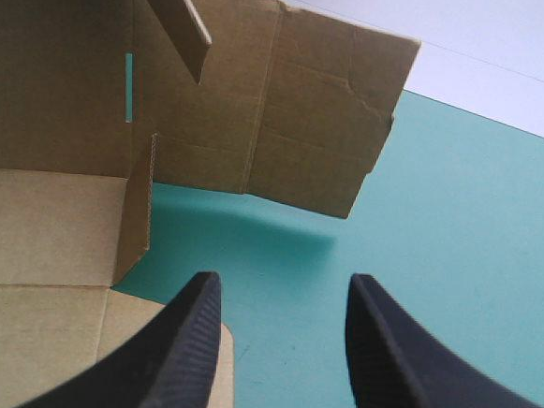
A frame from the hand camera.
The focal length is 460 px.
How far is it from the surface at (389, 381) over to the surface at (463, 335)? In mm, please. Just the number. 359
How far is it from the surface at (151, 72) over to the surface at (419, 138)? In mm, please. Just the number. 341
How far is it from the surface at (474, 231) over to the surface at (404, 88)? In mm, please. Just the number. 224
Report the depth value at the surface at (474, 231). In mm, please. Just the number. 476
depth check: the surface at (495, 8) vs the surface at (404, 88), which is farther surface at (495, 8)
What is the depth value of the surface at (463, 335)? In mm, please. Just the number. 403
